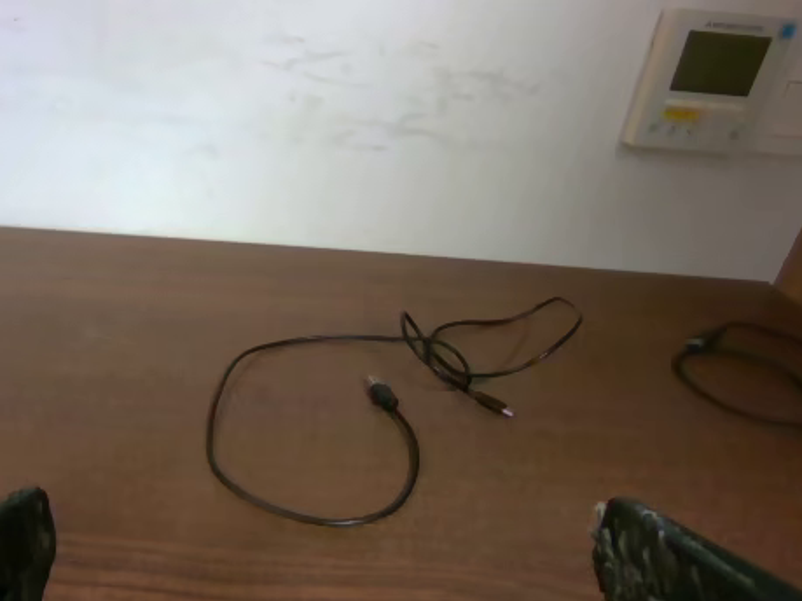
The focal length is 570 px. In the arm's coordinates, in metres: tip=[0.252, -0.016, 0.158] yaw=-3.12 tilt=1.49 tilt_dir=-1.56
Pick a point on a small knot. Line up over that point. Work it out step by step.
Small knot: pixel (435, 355)
Where the gripper would land: below the picture
Offset right in the picture ~ 0.095 m
Offset up in the picture ~ 0.317 m
Picture right, in the arm's axes = (cos(yaw), sin(yaw)) = (cos(-3.12), sin(-3.12)) = (-1.000, -0.022)
Picture up, in the arm's axes = (-sin(yaw), cos(yaw)) = (0.022, -1.000)
Move = offset right * picture right + offset up * picture up = 0.095 * (-1.000, -0.022) + 0.317 * (0.022, -1.000) = (-0.088, -0.319) m
Target = tip + move = (0.252, -0.016) + (-0.088, -0.319) = (0.164, -0.335) m
Distance to move = sqrt((-0.088)**2 + (-0.319)**2) = 0.331 m
Lined up before the move (within 0.02 m)? 0.331 >= 0.02, so no
